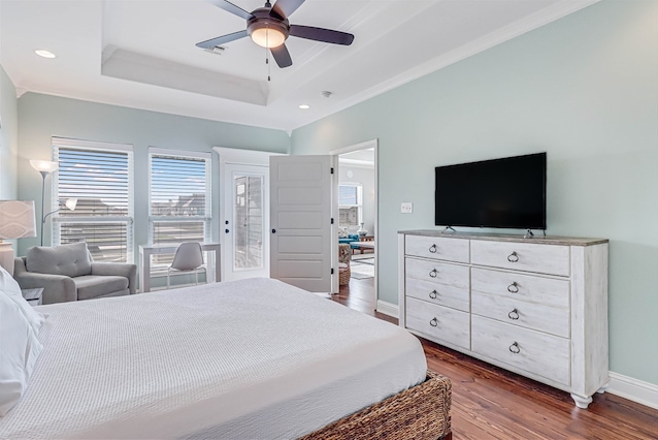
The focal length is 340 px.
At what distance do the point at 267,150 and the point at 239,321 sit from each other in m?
4.43

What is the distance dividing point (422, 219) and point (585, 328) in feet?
5.68

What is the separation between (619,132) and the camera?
86.7 inches

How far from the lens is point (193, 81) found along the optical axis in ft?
13.4

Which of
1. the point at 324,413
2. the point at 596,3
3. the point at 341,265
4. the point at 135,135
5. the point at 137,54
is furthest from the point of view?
the point at 341,265

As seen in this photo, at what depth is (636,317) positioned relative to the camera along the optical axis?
2.14 meters

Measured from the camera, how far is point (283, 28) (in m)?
2.31

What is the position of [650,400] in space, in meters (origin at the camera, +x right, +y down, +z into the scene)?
(1.97, 1.10, 2.07)

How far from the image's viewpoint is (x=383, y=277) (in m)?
4.04

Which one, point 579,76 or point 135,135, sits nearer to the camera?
point 579,76

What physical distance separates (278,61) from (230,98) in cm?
169

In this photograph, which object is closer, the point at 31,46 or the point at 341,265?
the point at 31,46

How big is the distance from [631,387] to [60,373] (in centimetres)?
304

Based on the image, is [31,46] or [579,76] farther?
[31,46]

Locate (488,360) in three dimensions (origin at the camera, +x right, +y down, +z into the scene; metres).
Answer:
(1.18, 1.05, 2.51)

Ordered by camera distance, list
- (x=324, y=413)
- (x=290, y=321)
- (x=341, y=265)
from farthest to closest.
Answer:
1. (x=341, y=265)
2. (x=290, y=321)
3. (x=324, y=413)

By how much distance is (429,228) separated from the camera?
135 inches

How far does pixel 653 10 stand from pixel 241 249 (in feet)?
16.8

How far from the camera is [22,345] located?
1.14 m

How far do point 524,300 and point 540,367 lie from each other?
0.43 metres

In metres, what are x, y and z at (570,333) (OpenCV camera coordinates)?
(1.47, 0.69, 2.06)

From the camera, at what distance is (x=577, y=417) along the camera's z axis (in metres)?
1.94

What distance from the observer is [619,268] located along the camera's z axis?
86.7 inches
